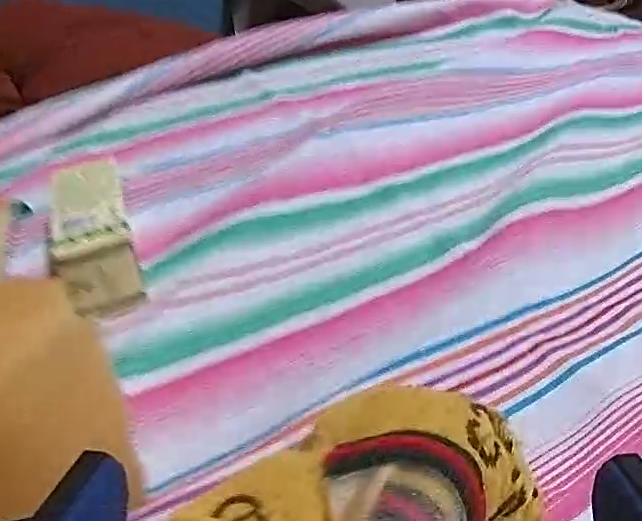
Which has the larger depth value, the surface at (583,169) or the surface at (634,309)? Answer: Looks like the surface at (583,169).
From this vantage point, how far off is the surface at (637,138)? Measure in cm. Answer: Around 31.8 cm.
farther from camera: the surface at (460,474) or the surface at (167,295)? Answer: The surface at (167,295) is farther.
camera to the surface at (317,339) distance pls
Measure in cm. Answer: Roughly 20.6 cm from the viewpoint.
Give me the depth of the surface at (439,341). Measure in cm. Answer: Roughly 20.0 cm.
How far from the surface at (439,341) is the surface at (634,309)? Measure in cm. Answer: The distance is about 7.8 cm.
Report the point-to-point distance between the surface at (583,169) and the surface at (317,339). Measure in cm. Answer: Around 17.2 cm, point to point.
